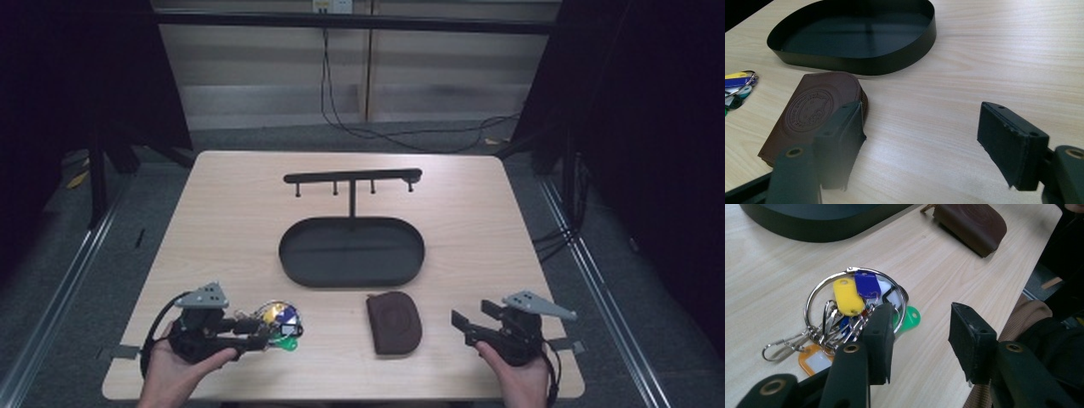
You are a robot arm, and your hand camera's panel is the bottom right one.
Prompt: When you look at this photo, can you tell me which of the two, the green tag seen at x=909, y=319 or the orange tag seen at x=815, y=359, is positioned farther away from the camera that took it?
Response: The green tag.

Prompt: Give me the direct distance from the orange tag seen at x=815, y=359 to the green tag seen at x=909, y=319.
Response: 9 centimetres.

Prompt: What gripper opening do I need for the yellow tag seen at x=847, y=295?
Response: 2 centimetres.

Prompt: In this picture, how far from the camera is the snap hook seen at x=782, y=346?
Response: 14 centimetres.

